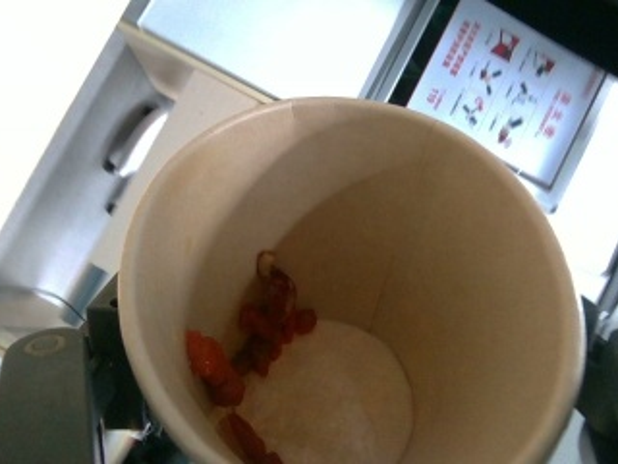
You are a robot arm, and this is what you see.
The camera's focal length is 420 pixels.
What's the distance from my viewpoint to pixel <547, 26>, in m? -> 1.511 metres.
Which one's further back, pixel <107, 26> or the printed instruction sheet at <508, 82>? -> The printed instruction sheet at <508, 82>.
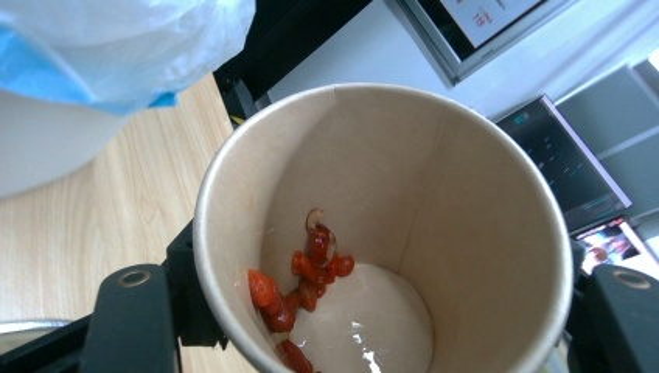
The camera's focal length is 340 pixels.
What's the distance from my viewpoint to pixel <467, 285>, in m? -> 0.098 metres.
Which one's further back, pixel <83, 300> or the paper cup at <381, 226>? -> Pixel <83, 300>.
